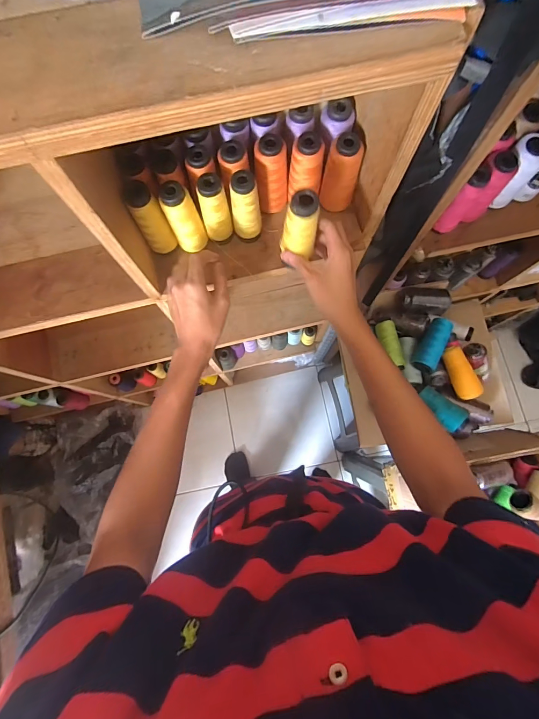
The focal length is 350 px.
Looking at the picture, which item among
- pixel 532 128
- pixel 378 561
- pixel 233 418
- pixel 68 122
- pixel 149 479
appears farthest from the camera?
pixel 233 418

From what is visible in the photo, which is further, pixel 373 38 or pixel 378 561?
pixel 378 561

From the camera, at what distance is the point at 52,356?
806 mm

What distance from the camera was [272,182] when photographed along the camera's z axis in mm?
487

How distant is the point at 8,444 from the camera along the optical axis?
115.2cm

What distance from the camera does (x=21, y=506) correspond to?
1.235 m

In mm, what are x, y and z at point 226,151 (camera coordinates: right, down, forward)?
(-55, -265, 445)

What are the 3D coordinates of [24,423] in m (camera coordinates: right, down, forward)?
(-0.831, 0.216, 1.187)

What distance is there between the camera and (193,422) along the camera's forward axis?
56.02 inches

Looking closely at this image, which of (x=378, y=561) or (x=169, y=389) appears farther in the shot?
(x=169, y=389)

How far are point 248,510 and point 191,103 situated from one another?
1.451 ft

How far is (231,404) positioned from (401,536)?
1177 mm

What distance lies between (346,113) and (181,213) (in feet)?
0.818

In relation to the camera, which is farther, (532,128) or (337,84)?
(532,128)

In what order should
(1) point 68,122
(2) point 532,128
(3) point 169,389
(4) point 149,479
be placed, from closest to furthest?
(1) point 68,122
(4) point 149,479
(3) point 169,389
(2) point 532,128

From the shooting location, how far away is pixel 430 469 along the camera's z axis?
1.280 ft

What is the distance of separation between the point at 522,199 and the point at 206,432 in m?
1.225

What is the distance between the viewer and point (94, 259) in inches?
20.82

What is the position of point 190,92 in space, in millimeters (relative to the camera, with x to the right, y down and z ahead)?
(-55, -186, 244)

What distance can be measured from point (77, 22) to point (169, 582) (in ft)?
1.457

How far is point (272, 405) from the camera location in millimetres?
1478

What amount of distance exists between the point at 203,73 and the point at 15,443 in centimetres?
131.9

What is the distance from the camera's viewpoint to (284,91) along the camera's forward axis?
0.843 ft
